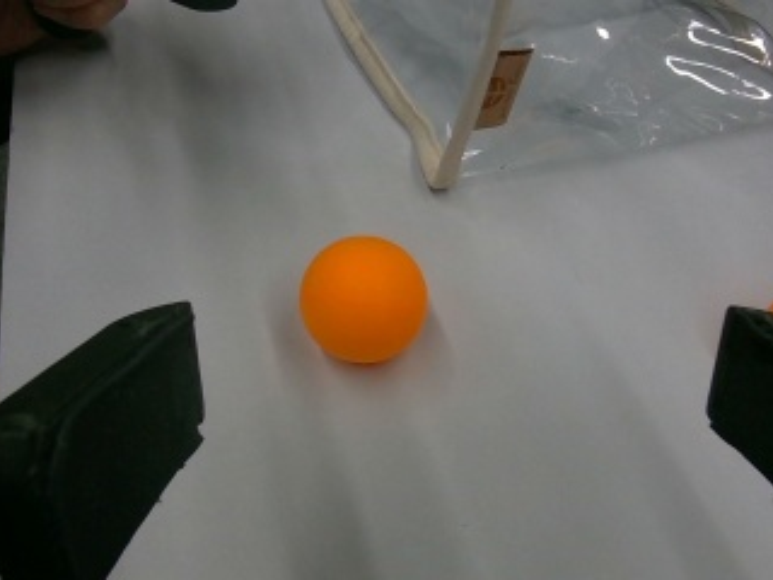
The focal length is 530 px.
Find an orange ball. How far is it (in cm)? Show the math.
Position in the image: (363, 286)
Edge pixels: (300, 299), (426, 299)
Span in the image = 426 − 300 = 126 px
Actual span ≈ 3.8 cm
Depth = focal length × actual span / span in the image = 530 × 3.8 / 126 = 16.0 cm
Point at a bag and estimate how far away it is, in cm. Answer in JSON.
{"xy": [518, 83], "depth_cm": 19.2}
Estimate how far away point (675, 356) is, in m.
0.190
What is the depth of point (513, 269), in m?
0.203
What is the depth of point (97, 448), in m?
0.060
